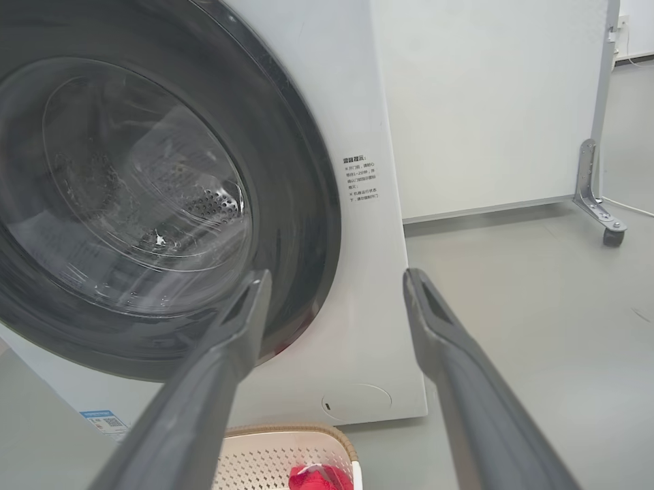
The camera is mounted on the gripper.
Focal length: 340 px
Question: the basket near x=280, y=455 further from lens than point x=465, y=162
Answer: no

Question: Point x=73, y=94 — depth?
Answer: 367 mm

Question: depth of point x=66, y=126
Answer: 397 mm

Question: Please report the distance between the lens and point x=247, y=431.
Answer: 476 mm

